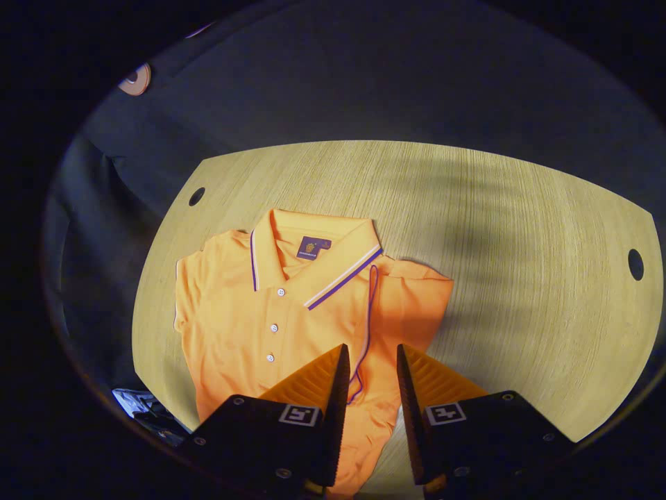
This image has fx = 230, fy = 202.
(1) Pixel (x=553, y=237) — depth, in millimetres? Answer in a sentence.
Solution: Seen from the camera, pixel (x=553, y=237) lies at a depth of 160 millimetres.
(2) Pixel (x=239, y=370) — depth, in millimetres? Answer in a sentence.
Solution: Seen from the camera, pixel (x=239, y=370) lies at a depth of 218 millimetres.
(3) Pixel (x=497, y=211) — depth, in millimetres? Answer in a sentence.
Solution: Seen from the camera, pixel (x=497, y=211) lies at a depth of 200 millimetres.
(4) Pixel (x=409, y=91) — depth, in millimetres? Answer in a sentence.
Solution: Seen from the camera, pixel (x=409, y=91) lies at a depth of 179 millimetres.
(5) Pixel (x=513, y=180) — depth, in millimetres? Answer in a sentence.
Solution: Seen from the camera, pixel (x=513, y=180) lies at a depth of 204 millimetres.
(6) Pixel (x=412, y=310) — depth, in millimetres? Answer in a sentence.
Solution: Seen from the camera, pixel (x=412, y=310) lies at a depth of 190 millimetres.
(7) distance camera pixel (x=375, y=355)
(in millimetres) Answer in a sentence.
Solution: The distance from the camera to pixel (x=375, y=355) is 182 millimetres.
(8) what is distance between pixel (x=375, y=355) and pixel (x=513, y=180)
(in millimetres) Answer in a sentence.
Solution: The vector from pixel (x=375, y=355) to pixel (x=513, y=180) has a length of 290 millimetres.
